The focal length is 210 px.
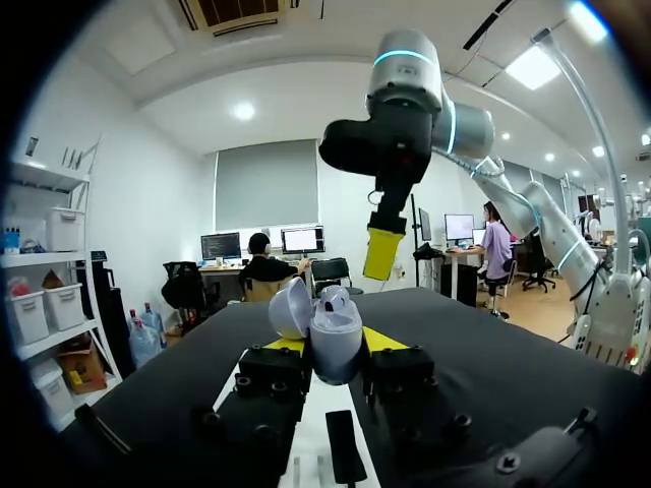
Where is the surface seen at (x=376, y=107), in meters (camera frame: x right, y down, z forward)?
(0.044, -0.152, 0.192)

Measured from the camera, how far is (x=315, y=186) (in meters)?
2.83

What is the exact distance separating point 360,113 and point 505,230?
2.07 meters

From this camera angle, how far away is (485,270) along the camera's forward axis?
1.86 metres

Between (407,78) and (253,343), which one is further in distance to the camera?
(253,343)

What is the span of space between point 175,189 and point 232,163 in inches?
37.83

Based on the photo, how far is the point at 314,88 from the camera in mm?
1694

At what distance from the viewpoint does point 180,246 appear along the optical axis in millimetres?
2230

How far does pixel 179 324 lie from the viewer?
1.99 metres

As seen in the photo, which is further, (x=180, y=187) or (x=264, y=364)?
(x=180, y=187)

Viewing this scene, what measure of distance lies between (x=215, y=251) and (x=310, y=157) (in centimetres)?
182.9

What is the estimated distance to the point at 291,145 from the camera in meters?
2.79

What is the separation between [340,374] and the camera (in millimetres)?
93

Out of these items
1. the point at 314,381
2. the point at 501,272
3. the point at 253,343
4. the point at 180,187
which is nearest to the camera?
the point at 314,381

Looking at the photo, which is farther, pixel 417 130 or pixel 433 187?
pixel 433 187

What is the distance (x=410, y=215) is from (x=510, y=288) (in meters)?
1.99

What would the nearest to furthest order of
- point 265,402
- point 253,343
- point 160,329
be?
1. point 265,402
2. point 253,343
3. point 160,329

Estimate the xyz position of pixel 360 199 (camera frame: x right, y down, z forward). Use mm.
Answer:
(344, -667, 2887)

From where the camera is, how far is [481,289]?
270.4cm

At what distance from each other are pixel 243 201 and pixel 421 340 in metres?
2.94

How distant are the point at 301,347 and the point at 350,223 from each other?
2.83 meters

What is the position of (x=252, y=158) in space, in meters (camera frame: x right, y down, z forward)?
(-1.200, -1.307, 2.750)

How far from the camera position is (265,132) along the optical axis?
2.45 metres
